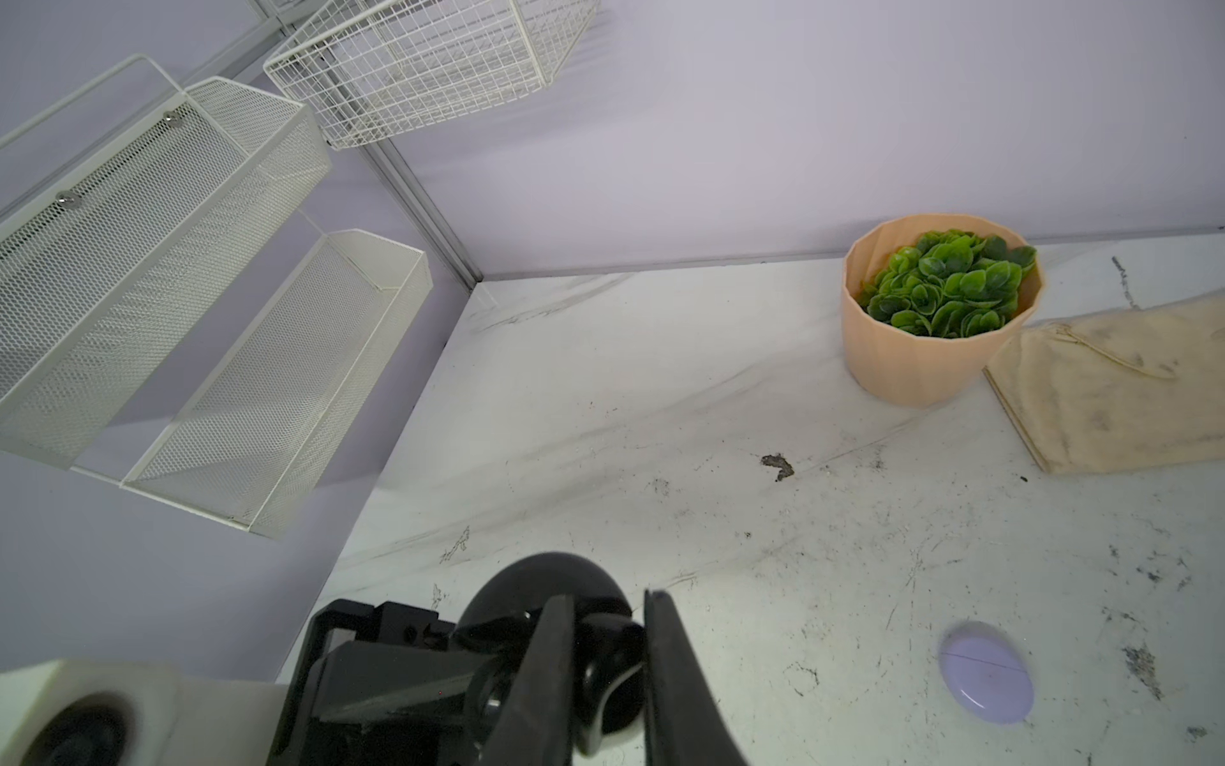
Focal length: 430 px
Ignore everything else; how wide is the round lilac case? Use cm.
5.5 cm

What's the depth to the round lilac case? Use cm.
29.5 cm

